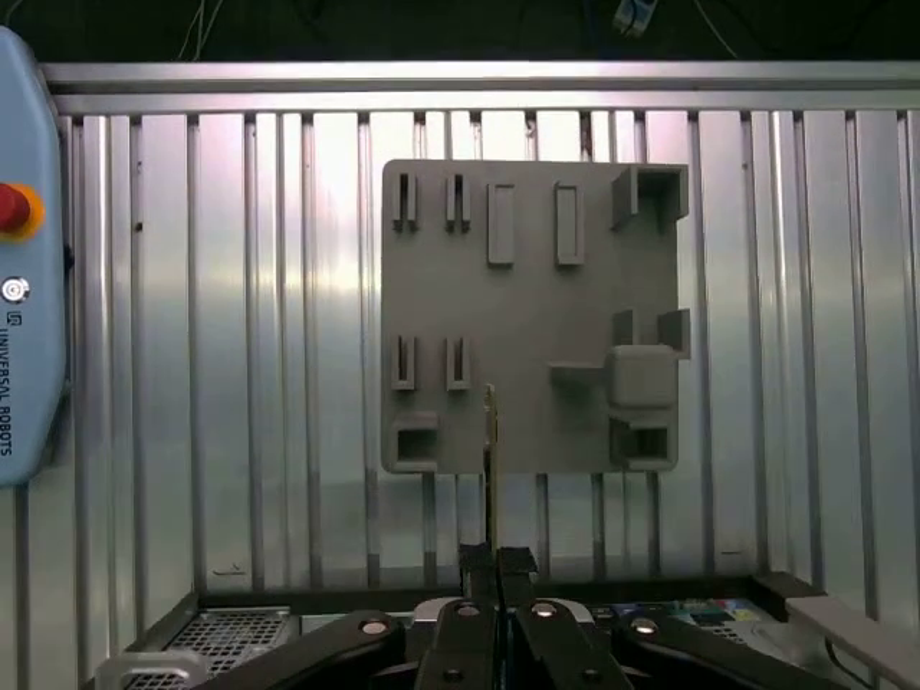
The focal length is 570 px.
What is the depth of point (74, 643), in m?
0.378
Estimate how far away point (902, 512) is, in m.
0.409
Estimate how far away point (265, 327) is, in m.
0.396
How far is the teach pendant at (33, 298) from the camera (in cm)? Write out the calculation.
True size ≈ 27.1 cm
Endpoints: (33, 59), (33, 475)
Apparent size = 475 - 59 = 416 px
Distance = focal length · true size / apparent size = 570 · 27.1 / 416 = 37.1 cm
